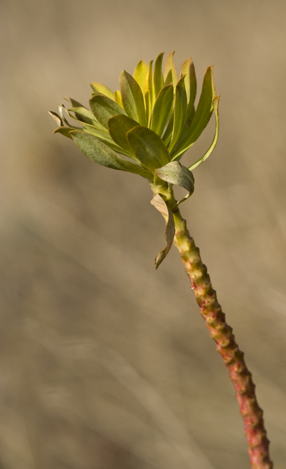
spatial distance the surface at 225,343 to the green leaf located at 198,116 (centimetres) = 9
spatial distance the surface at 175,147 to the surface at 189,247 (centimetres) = 4
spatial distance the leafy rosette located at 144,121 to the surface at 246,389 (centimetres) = 11
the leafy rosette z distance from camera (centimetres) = 20
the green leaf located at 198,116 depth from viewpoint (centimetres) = 20
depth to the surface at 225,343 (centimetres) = 19
